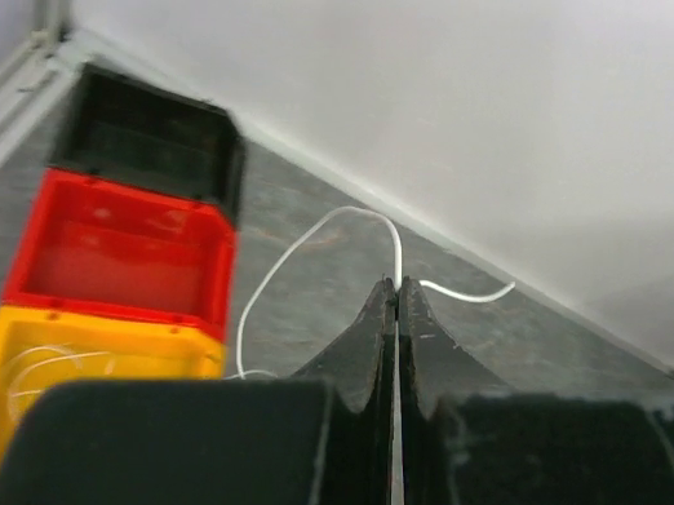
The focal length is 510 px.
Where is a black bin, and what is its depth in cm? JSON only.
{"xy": [133, 133], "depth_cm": 55.3}
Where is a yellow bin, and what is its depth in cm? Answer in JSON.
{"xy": [39, 348], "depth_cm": 42.6}
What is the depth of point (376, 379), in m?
0.080
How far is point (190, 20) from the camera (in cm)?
55.4
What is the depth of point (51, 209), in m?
0.425
